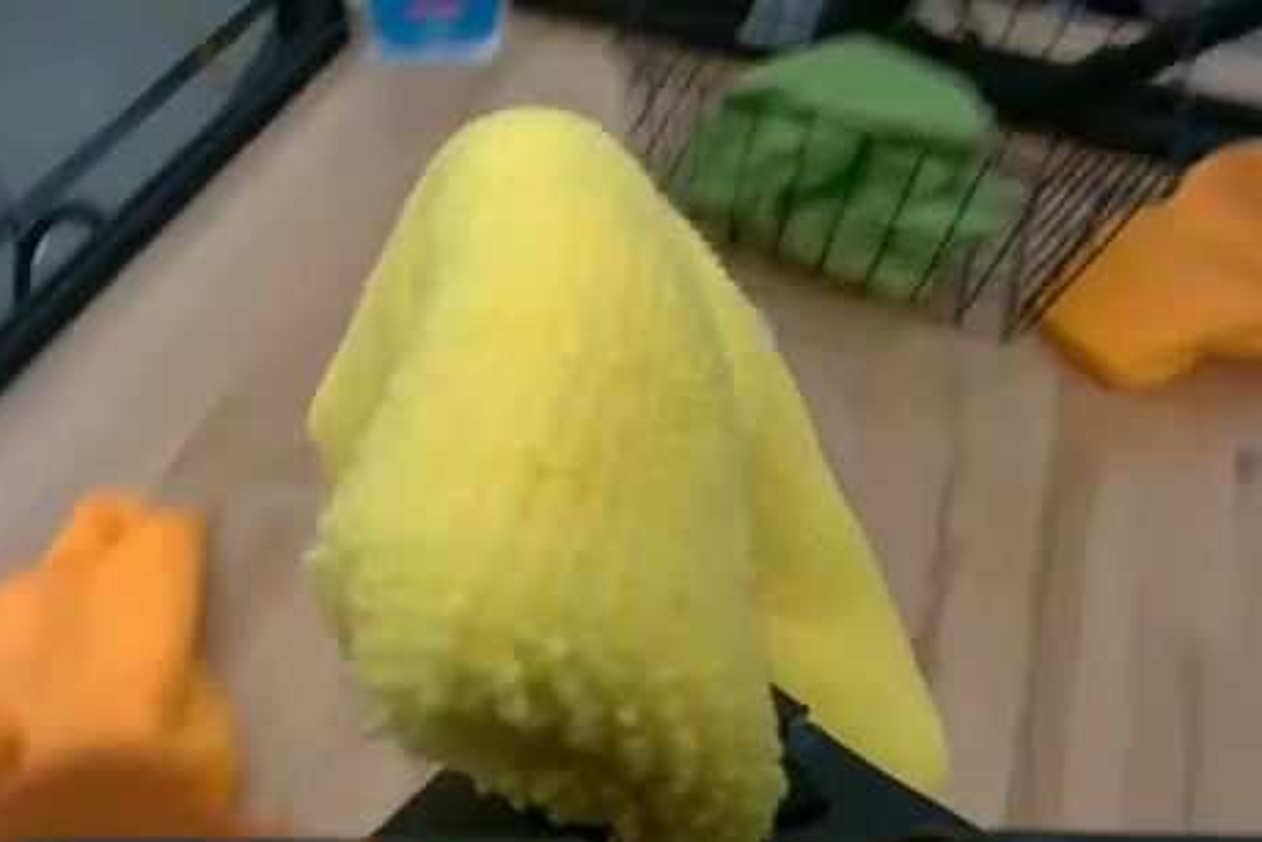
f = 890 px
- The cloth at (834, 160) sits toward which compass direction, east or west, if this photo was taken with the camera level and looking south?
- West.
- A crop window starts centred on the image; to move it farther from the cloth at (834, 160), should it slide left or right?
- Left.
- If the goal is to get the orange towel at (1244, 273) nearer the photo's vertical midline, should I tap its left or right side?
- Right.
